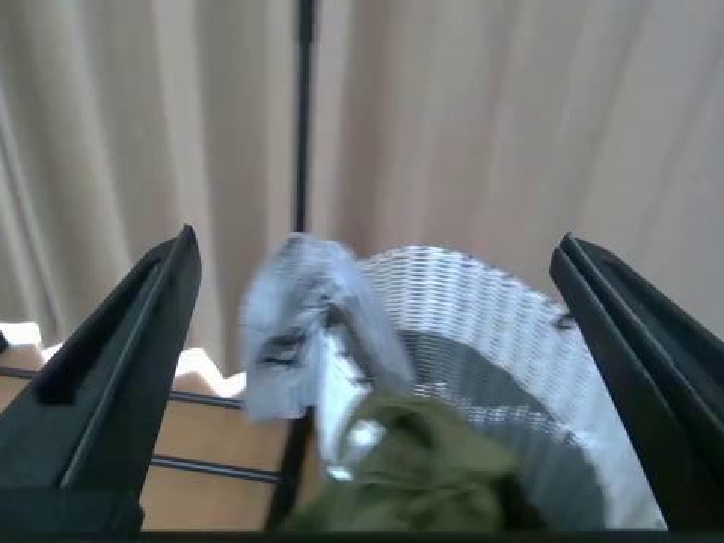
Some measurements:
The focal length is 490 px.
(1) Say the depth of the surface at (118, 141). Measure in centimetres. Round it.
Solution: 80 cm
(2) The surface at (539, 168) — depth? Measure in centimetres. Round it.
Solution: 83 cm
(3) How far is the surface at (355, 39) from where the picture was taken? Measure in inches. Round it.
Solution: 29 in
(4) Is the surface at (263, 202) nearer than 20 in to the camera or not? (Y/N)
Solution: N
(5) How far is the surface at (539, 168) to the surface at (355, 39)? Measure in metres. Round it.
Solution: 0.37 m
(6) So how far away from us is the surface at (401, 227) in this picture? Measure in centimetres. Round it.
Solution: 91 cm
